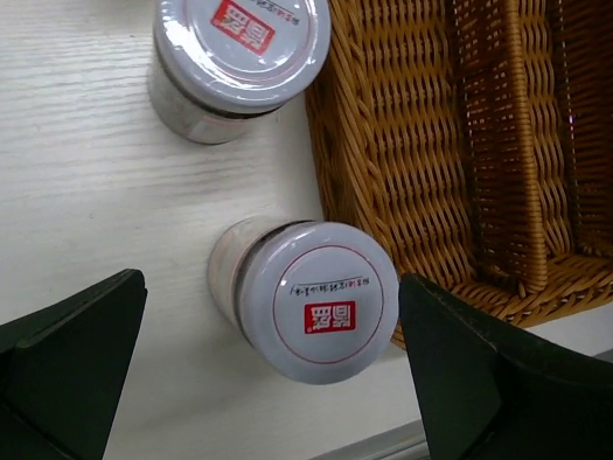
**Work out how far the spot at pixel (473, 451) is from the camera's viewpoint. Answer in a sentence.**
The depth is 3.6 inches.

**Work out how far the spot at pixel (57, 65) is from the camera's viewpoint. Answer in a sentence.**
The depth is 8.5 inches.

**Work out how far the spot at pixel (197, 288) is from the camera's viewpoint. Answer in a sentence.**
The depth is 9.6 inches.

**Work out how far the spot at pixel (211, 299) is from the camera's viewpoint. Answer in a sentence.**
The depth is 9.8 inches.

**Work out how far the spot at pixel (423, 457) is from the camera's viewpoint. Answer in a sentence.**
The depth is 11.9 inches.

